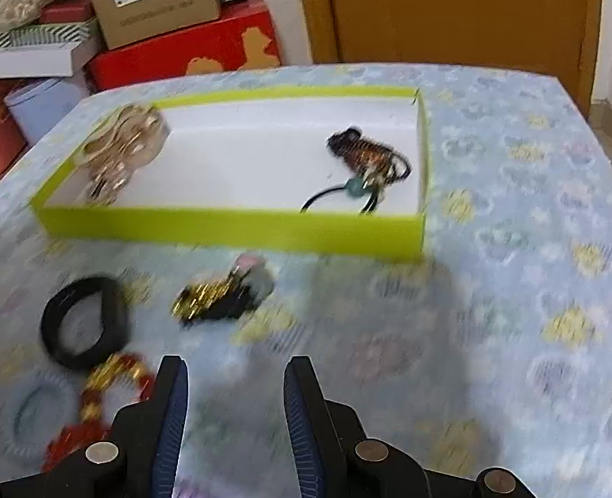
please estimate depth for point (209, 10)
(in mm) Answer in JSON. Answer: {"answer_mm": 758}
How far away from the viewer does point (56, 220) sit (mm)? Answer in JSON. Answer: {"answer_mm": 278}
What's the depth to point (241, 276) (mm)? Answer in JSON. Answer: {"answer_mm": 224}
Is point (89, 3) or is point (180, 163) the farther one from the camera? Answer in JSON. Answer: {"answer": "point (89, 3)"}
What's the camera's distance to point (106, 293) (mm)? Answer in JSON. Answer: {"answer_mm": 224}
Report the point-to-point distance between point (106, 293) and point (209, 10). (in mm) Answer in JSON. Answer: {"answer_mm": 743}
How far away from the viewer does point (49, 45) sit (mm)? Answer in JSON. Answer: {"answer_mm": 659}
